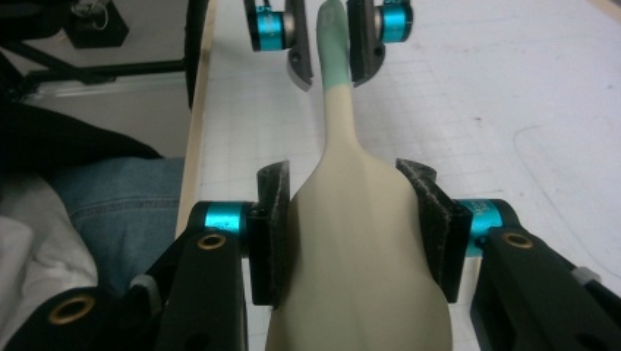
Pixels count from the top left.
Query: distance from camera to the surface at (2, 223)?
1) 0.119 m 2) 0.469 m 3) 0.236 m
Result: 3) 0.236 m
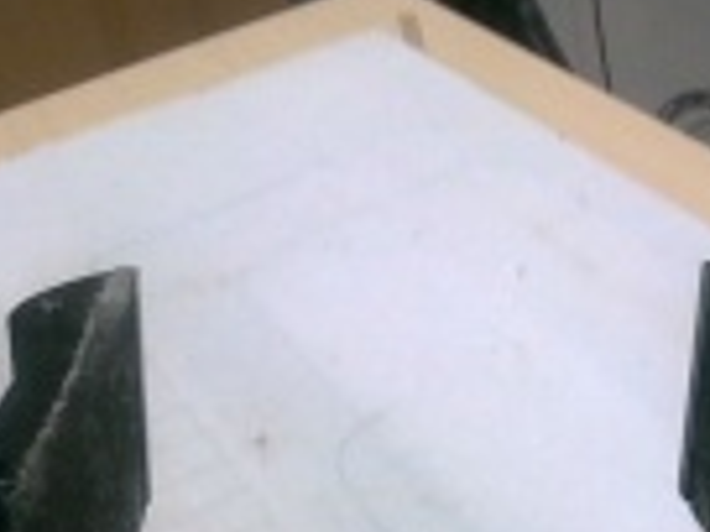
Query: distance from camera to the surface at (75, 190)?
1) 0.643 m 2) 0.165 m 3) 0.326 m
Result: 1) 0.643 m
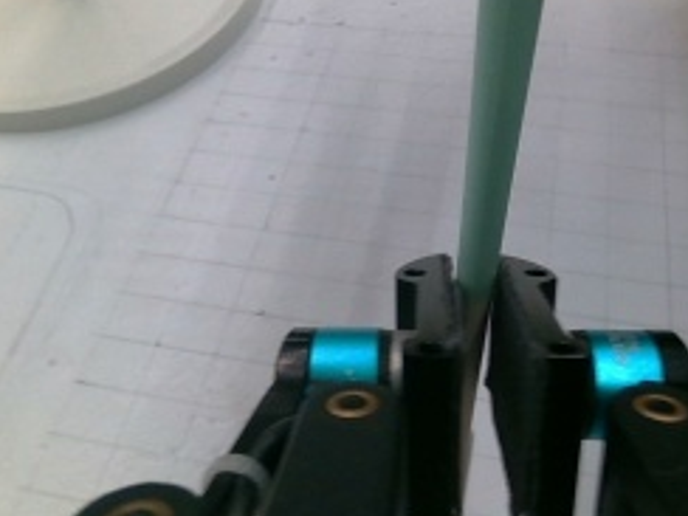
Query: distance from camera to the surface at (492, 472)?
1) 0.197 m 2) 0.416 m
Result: 1) 0.197 m
